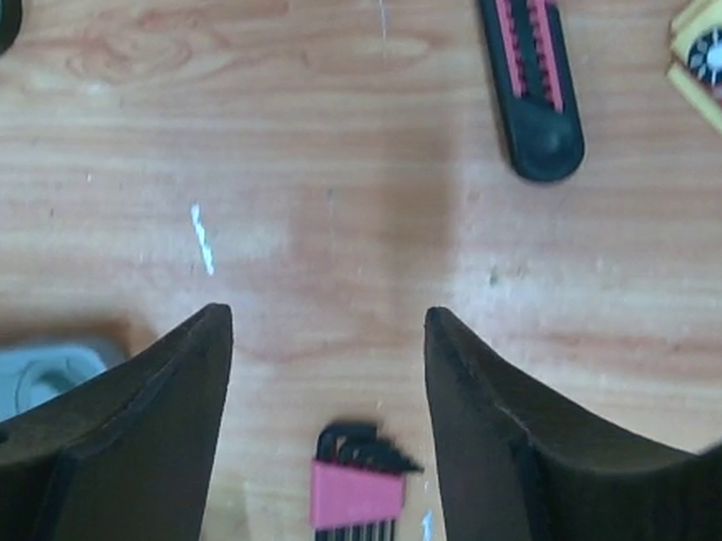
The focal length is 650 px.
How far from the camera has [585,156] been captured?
22.3cm

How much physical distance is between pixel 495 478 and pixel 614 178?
0.553 feet

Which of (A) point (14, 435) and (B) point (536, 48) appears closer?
(A) point (14, 435)

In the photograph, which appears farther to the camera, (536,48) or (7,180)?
(7,180)

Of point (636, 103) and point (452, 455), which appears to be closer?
point (452, 455)

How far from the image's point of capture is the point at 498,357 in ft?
0.367

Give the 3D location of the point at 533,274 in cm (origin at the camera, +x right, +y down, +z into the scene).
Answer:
(6.2, 0.1, 23.4)

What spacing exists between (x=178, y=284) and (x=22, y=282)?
6.2cm

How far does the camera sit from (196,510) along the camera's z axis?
0.402 feet

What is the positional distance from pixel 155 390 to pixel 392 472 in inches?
6.72

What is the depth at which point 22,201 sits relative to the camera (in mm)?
241

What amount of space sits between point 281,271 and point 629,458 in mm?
184

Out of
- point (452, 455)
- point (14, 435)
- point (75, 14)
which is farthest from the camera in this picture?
point (75, 14)

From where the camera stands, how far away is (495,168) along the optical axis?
0.742ft

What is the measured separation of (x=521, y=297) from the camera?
0.236m

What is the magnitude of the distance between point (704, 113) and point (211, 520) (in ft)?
0.788

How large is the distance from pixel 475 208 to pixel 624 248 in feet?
0.180

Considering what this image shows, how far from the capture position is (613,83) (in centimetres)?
21.7

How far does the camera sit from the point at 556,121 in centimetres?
20.6

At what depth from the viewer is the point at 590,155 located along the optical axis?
0.223 metres

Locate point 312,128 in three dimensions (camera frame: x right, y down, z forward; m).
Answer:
(-0.017, -0.051, 0.227)

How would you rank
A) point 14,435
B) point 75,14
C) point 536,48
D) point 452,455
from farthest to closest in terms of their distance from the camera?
1. point 75,14
2. point 536,48
3. point 452,455
4. point 14,435

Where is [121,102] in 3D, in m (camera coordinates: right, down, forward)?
(-0.087, -0.061, 0.230)
